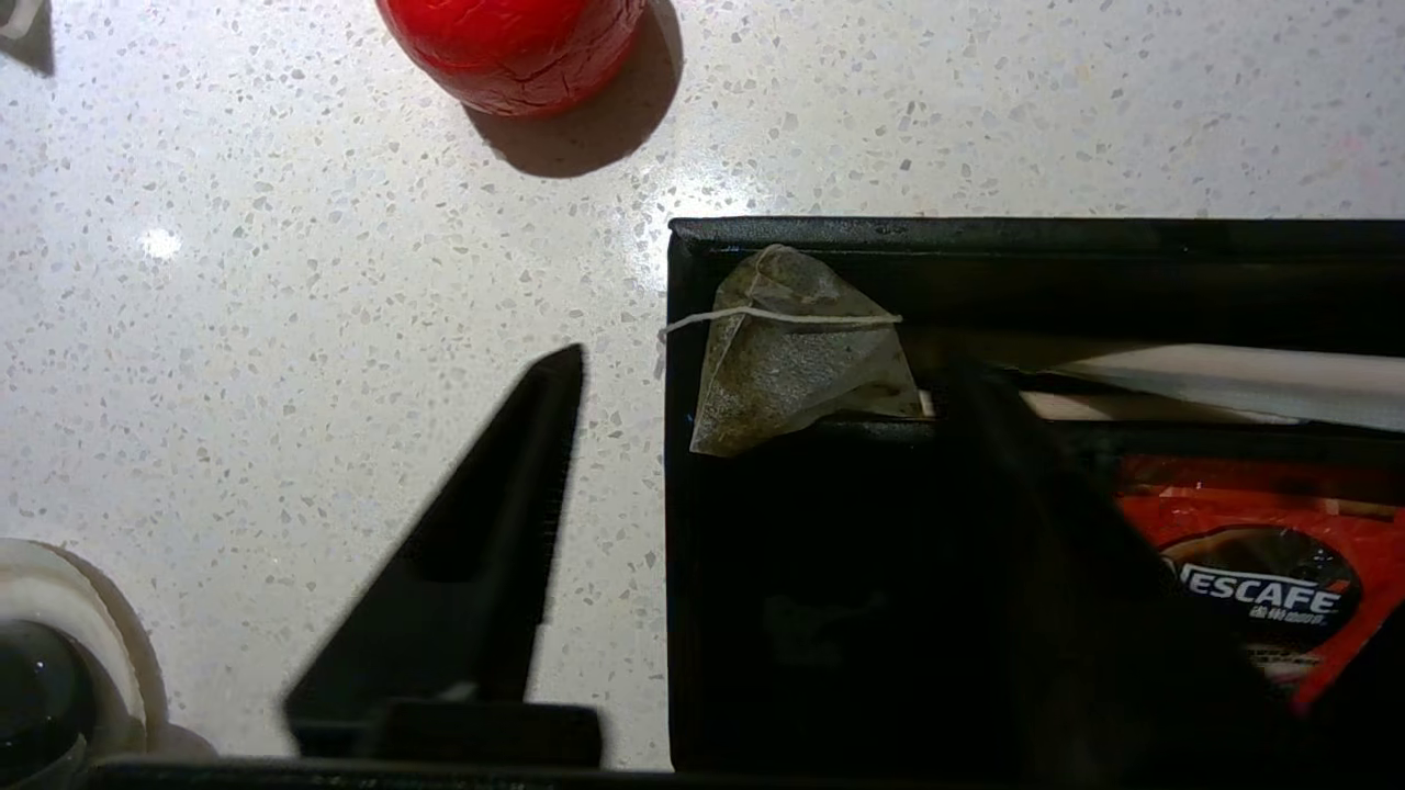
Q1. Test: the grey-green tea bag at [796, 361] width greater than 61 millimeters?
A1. No.

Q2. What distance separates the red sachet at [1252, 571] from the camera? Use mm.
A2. Roughly 154 millimeters.

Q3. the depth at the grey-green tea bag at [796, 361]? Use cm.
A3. The depth is 13 centimeters.

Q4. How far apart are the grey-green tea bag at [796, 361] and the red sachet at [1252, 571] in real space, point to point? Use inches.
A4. About 5 inches.

